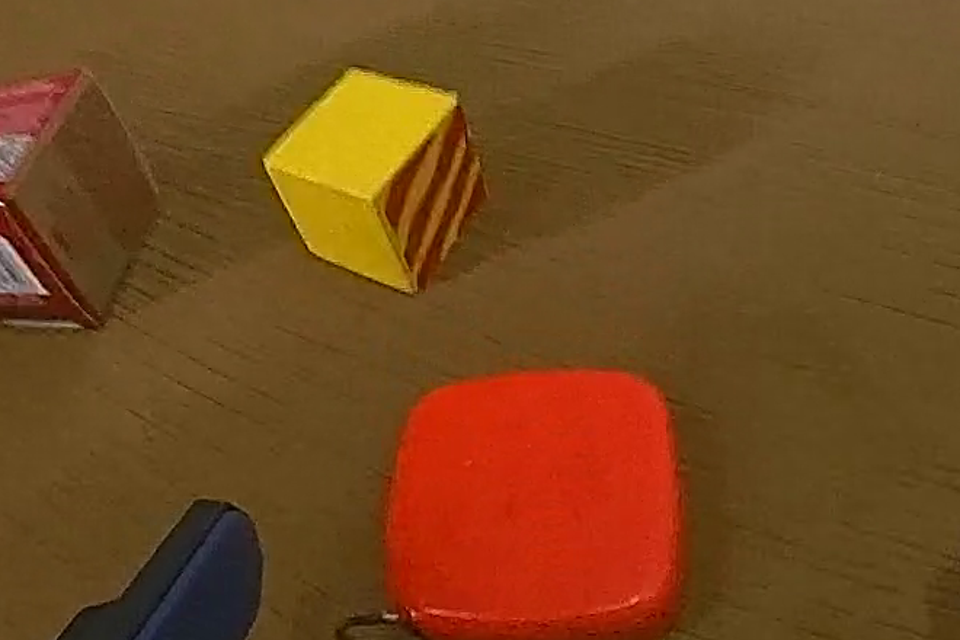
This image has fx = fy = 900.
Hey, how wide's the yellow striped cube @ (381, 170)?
4.0 cm
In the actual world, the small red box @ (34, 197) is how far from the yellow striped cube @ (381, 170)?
8.3 cm
